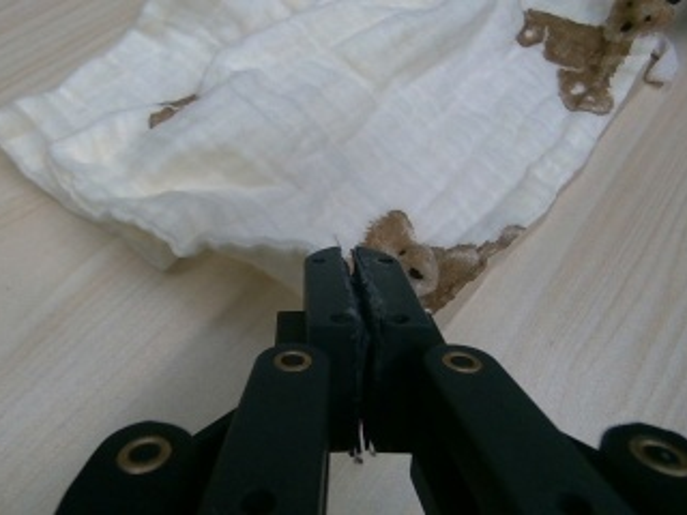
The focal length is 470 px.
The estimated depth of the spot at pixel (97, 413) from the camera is 0.129 metres.
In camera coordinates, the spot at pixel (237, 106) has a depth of 0.175 metres.
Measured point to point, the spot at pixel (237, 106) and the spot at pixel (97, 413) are 0.117 metres apart.
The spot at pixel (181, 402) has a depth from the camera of 0.134 metres.
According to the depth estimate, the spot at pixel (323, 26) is 0.214 metres from the camera.
